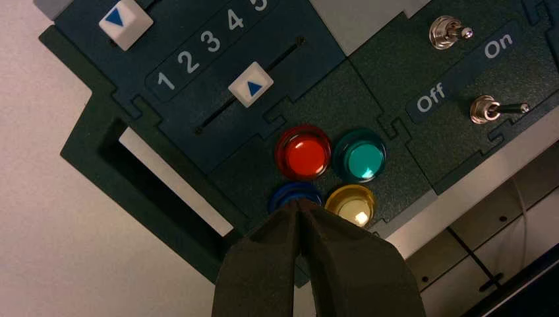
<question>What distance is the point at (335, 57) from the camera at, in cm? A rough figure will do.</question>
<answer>It's 15 centimetres away.</answer>
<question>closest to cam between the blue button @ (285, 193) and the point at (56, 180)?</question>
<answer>That would be the blue button @ (285, 193).</answer>
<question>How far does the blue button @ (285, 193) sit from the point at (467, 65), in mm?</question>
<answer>That's roughly 125 millimetres.</answer>
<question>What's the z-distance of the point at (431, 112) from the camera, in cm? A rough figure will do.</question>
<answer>Around 16 centimetres.</answer>
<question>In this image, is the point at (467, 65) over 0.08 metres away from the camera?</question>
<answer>yes</answer>
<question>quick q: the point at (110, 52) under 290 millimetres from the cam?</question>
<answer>yes</answer>
